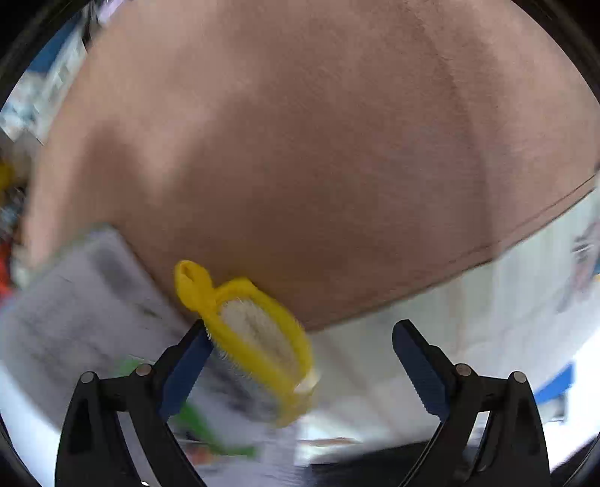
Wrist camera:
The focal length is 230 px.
> Which of the surface at 473,331 and the surface at 330,160 is at the greater distance from the camera?
surface at 473,331
> Which of the surface at 480,353 and the surface at 248,198 is at the greater distance from the camera?
surface at 480,353
> What distance is the surface at 437,382 from the camera at, in mm? Digits only.
67
> Distance from camera to the surface at 193,141: does it exceed 40 millimeters?
yes
> what's the real distance the surface at 437,382 to the surface at 193,141
Give it in mm. Digits only.
142
> For this image, determine the depth of the surface at 356,163. Give it in mm. Digits only.
85
